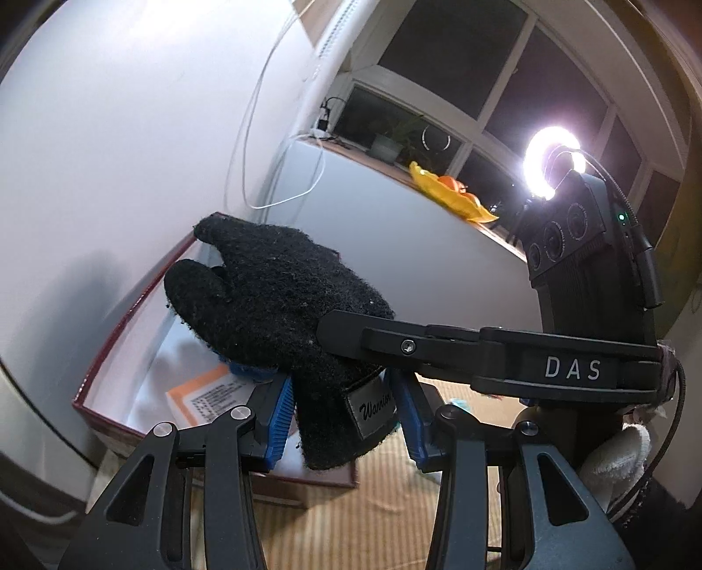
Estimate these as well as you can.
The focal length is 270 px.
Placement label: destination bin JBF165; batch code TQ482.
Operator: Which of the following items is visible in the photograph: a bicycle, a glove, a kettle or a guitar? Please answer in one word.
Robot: Glove
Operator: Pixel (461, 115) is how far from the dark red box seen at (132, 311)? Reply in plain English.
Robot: Around 1.477 m, point to point.
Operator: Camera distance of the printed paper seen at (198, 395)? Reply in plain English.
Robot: Depth: 0.187 m.
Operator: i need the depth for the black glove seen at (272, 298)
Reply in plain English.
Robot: It's roughly 0.129 m from the lens.
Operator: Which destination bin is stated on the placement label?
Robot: Bin JBF165
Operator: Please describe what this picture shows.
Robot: The picture shows black gripper jaws with blue pads around a fuzzy black glove above an open box, with a black device marked DAS and a bright ring-shaped light nearby.
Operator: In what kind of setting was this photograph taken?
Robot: It was taken indoors, in a room with a large window and light-coloured walls.
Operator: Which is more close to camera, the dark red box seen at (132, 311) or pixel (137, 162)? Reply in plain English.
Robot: Pixel (137, 162) is nearer.
